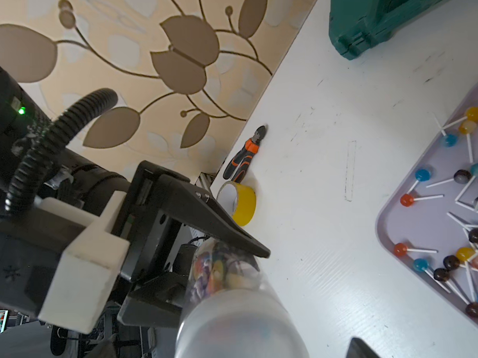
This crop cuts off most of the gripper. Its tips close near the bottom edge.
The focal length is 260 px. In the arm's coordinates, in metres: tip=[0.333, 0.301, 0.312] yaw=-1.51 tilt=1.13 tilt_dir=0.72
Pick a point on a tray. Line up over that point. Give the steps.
Tray: pixel (419, 224)
Where the gripper would land: (462, 325)
Offset right in the image ≈ -0.016 m
Offset up in the image ≈ 0.102 m
Image right, in the arm's axes = (cos(yaw), sin(yaw)) = (cos(-1.51), sin(-1.51)) = (0.061, -0.998)
Image up, in the arm's axes = (-sin(yaw), cos(yaw)) = (0.998, 0.061)
Move = offset right × image right + offset up × image up = -0.016 × (0.061, -0.998) + 0.102 × (0.998, 0.061) = (0.101, 0.022) m
New position = tip + move = (0.333, 0.301) + (0.101, 0.022) = (0.434, 0.323) m
Length of the move = √(0.101² + 0.022²) = 0.103 m
Lined up before moving (within 0.02 m)? 0.103 ≥ 0.02, so no
